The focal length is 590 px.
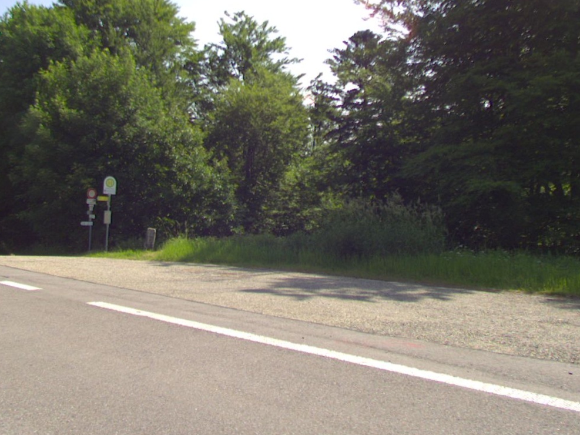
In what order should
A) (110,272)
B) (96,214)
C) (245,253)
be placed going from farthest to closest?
(96,214), (245,253), (110,272)

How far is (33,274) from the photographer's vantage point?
492 inches

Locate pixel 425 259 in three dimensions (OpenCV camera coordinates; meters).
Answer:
(3.55, 1.07, 16.01)

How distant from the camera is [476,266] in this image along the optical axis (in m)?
15.4

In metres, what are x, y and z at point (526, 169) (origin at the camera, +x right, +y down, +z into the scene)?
(8.38, -1.70, 21.76)

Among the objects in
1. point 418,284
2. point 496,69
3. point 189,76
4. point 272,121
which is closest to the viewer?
point 418,284

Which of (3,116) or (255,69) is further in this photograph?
(255,69)

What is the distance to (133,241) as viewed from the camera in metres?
22.9

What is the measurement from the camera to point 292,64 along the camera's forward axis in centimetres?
4189

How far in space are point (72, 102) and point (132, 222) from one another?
6.01 metres

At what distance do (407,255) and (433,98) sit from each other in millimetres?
19082

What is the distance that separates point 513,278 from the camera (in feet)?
48.5

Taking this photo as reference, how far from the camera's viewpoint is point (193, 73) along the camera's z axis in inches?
1584

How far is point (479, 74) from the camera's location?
23.0 meters

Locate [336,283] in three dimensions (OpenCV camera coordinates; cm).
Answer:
(100, 141, 1336)

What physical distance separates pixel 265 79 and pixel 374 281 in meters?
24.7

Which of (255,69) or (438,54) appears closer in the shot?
(438,54)

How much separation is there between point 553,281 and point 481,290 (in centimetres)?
176

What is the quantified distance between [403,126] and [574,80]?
16.1 m

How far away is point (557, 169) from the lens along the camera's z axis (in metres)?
21.2

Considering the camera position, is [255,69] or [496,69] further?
[255,69]

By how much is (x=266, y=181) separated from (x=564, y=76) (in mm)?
20935

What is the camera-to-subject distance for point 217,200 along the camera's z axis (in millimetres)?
26234
